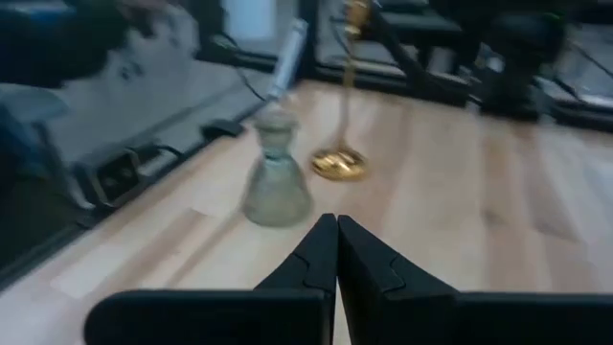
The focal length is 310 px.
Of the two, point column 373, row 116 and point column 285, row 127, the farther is point column 373, row 116.
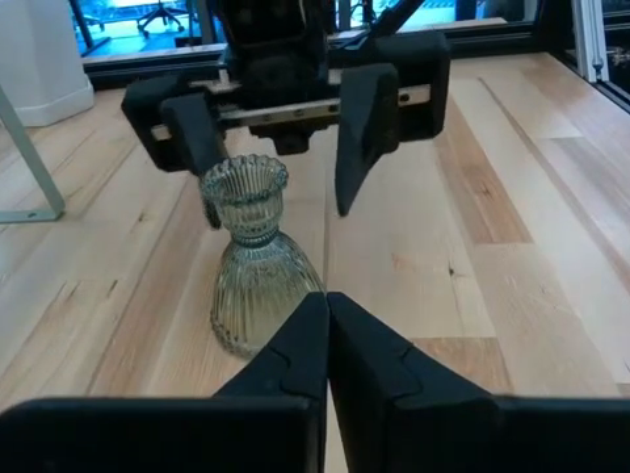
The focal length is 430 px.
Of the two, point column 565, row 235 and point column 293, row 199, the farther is point column 293, row 199.
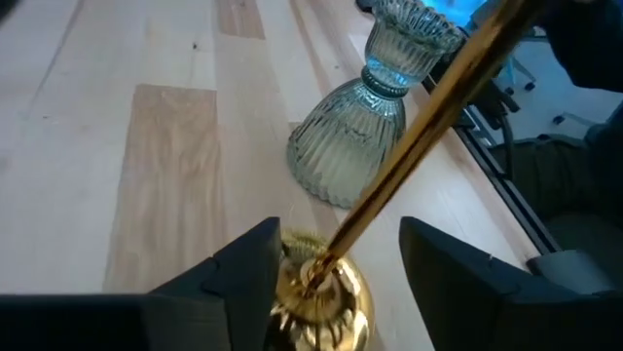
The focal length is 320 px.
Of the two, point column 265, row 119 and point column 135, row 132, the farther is point column 265, row 119.
